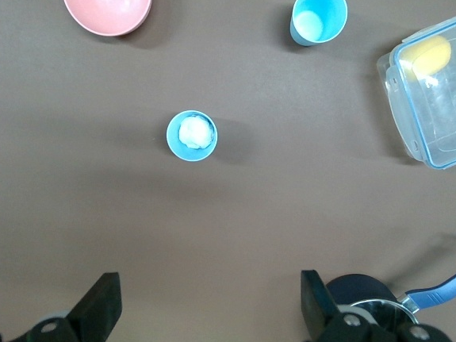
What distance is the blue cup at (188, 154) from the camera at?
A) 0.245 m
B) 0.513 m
B)
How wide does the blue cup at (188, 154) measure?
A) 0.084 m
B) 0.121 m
A)
